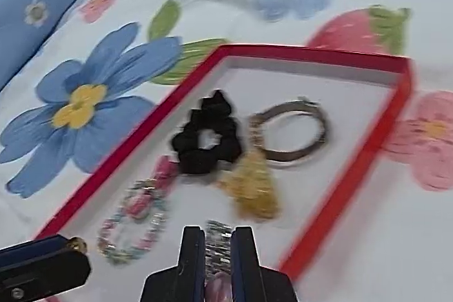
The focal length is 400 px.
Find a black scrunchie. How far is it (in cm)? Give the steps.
Pixel: (195, 160)
Opposite edges: (172, 146), (237, 123)
Size in pixels = √((237 − 172)² + (146 − 123)²) = 69 px
Real size ≈ 5.8 cm
Depth = focal length × real size / size in pixels = 400 × 5.8 / 69 = 33.6 cm
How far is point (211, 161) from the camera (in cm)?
30.6
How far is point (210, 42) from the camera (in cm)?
44.5
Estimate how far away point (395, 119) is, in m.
0.25
